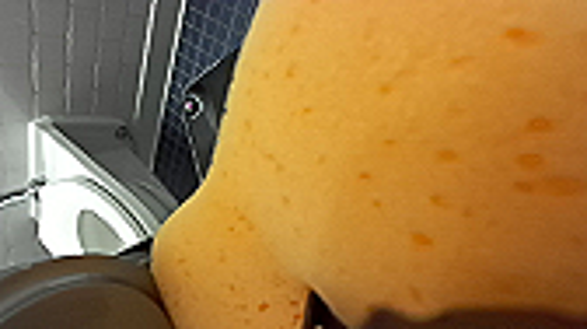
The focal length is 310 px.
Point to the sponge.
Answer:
[421,152]

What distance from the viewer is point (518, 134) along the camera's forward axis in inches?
1.90

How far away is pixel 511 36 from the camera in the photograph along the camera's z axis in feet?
0.151
